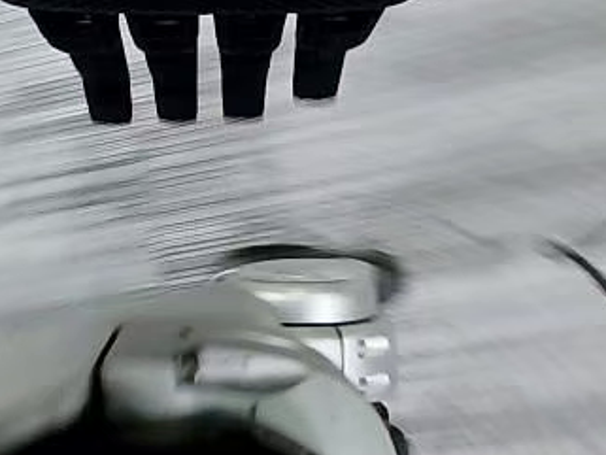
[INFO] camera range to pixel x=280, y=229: 623 millimeters
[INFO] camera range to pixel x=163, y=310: 250 millimeters
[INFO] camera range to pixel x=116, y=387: 183 millimeters
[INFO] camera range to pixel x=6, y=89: 603 millimeters
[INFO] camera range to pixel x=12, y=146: 603 millimeters
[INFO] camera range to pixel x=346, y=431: 198 millimeters
